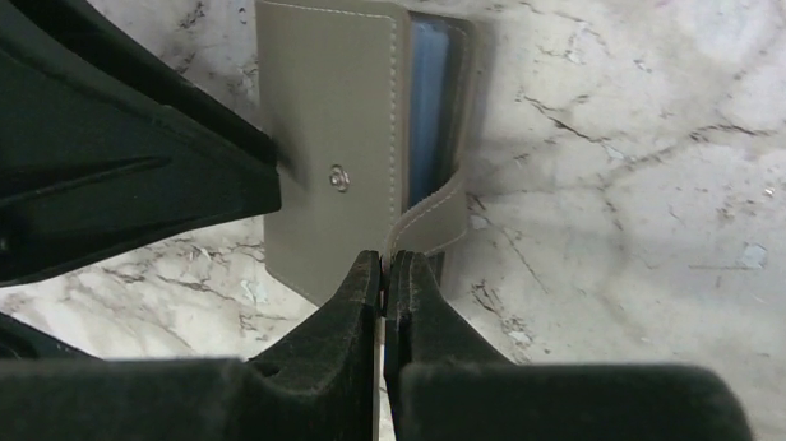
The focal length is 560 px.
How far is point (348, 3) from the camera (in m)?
0.150
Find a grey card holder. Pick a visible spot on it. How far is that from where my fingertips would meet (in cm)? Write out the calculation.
Where the fingertips would meet: at (393, 263), depth ≈ 14.9 cm
Grey card holder: at (337, 43), depth ≈ 15.7 cm
Ahead = object depth − fingertip depth = 15.7 − 14.9 = 0.8 cm
Right of the fingertips ≈ -1.6 cm
Down from the fingertips ≈ -6.1 cm
Distance = √(ahead² + right² + down²) = √(0.8² + (-1.6)² + (-6.1)²) = 6.4 cm
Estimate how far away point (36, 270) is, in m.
0.144
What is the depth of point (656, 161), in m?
0.160
